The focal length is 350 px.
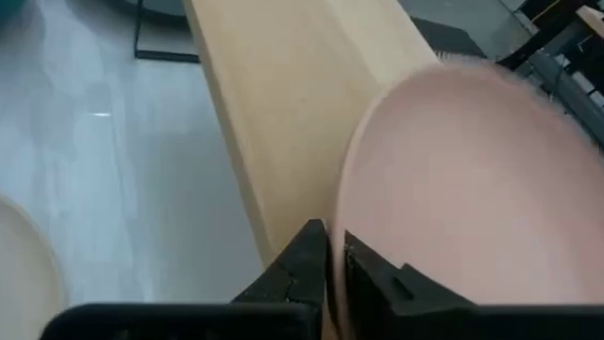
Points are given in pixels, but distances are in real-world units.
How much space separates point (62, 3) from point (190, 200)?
229mm

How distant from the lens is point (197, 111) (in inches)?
12.71

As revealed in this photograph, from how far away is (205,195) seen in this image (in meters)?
0.28

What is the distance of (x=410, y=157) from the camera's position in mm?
138

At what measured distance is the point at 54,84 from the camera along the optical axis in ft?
0.89

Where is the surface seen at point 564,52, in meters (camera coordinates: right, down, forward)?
(1.507, -0.677, 2.025)

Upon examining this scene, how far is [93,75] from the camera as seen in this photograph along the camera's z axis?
0.957 feet

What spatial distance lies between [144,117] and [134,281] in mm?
139

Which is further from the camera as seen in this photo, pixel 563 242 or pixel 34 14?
pixel 34 14

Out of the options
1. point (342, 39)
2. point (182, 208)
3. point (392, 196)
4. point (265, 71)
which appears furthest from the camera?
point (182, 208)

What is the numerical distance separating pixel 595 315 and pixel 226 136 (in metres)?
0.12

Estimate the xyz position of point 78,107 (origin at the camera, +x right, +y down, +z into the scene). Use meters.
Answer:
(-0.179, -0.050, 0.270)

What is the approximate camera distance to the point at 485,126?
157 millimetres

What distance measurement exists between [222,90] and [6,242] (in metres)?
0.18

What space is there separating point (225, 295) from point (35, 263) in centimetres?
12.1

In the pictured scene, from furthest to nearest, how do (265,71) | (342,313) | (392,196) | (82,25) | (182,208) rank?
(82,25), (182,208), (265,71), (392,196), (342,313)

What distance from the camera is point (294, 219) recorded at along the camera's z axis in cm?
12.7

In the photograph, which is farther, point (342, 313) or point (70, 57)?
point (70, 57)

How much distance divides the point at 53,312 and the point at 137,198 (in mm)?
88

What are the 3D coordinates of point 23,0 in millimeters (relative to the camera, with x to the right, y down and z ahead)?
(-230, -140, 276)

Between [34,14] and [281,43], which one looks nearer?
[281,43]

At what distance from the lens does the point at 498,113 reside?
158 mm

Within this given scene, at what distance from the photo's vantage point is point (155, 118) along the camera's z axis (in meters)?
0.30
